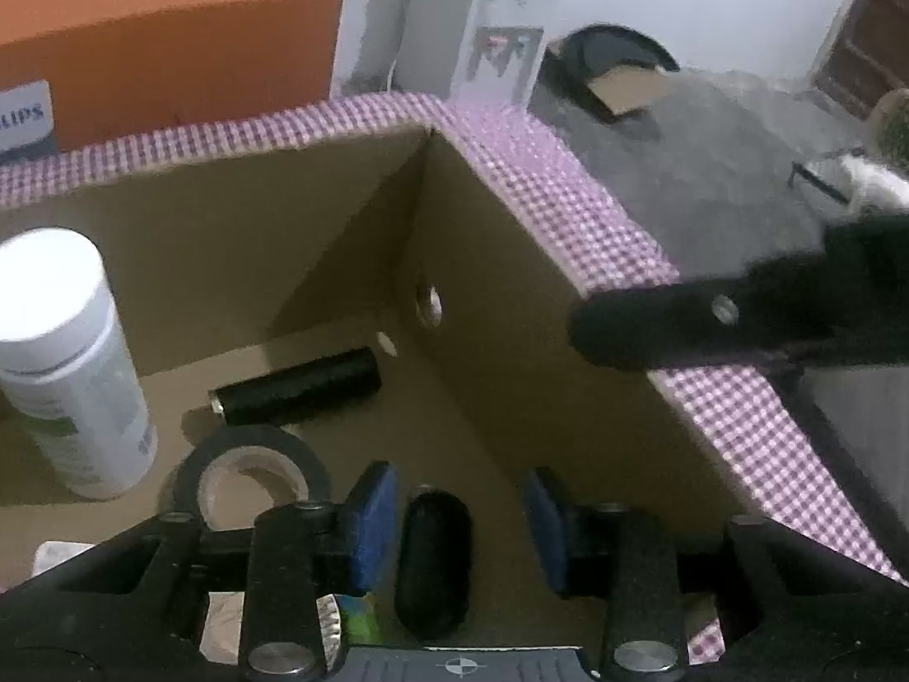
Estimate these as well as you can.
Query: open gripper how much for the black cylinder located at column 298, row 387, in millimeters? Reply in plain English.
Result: The black cylinder located at column 298, row 387 is roughly 24 millimeters across.
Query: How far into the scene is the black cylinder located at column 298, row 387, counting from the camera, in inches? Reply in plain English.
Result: The z-distance from the camera to the black cylinder located at column 298, row 387 is 10.1 inches.
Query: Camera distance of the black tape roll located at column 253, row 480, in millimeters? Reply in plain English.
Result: The distance between the lens and the black tape roll located at column 253, row 480 is 237 millimeters.
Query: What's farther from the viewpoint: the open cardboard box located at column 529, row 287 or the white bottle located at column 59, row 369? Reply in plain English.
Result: Of the two, the open cardboard box located at column 529, row 287 and the white bottle located at column 59, row 369, the farther is the open cardboard box.
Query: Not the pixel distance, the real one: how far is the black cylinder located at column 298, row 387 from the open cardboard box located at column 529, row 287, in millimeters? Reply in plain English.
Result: The real-world distance between the black cylinder located at column 298, row 387 and the open cardboard box located at column 529, row 287 is approximately 108 millimeters.
